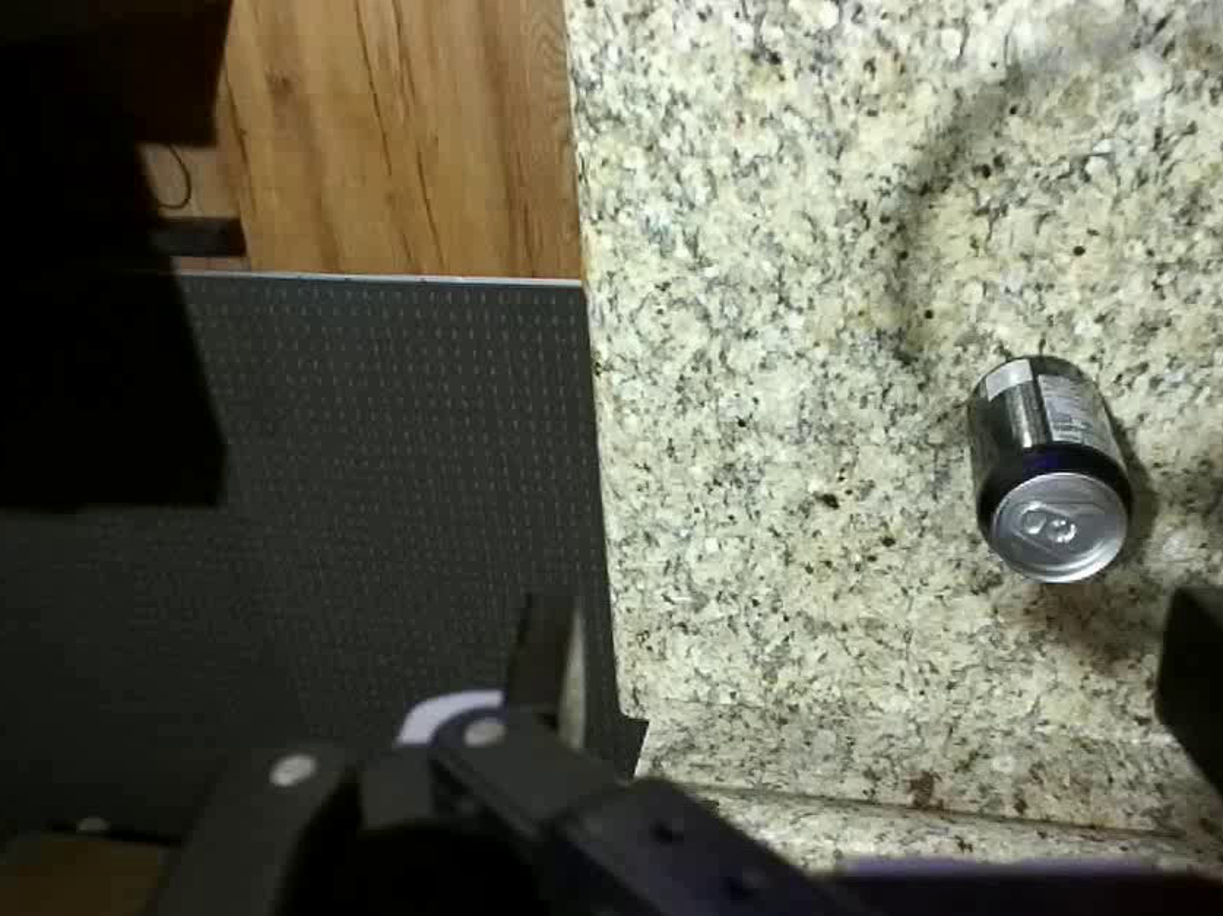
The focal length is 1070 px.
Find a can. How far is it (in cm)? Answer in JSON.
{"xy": [1052, 491], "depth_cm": 44.5}
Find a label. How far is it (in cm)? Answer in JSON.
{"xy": [1071, 403], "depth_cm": 48.4}
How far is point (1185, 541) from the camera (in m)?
0.58
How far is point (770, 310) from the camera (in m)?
0.55
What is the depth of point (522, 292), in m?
1.50
